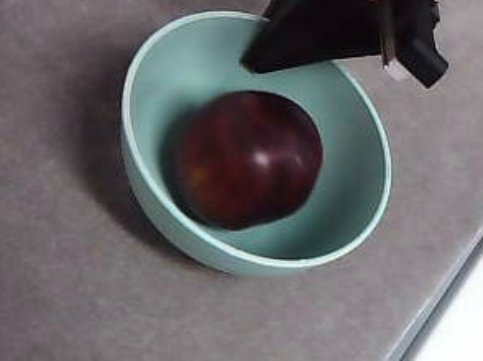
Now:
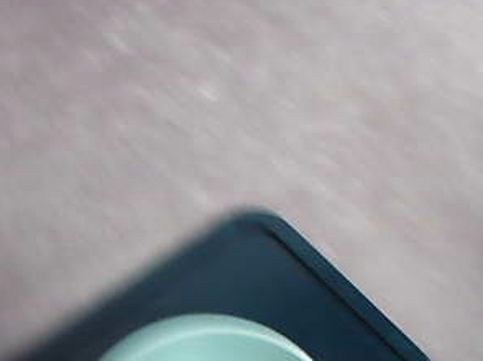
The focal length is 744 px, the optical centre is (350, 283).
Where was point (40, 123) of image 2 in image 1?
out of view
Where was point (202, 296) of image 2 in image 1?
out of view
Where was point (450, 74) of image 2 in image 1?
out of view
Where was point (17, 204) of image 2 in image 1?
out of view
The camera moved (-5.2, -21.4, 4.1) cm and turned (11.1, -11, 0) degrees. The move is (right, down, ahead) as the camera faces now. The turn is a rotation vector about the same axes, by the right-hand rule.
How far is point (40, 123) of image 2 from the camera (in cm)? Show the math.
In image 1: out of view, so can't triangulate
Depth ~ 45.4 cm
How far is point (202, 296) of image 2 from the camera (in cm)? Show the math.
In image 1: out of view, so can't triangulate
Depth ~ 42.1 cm
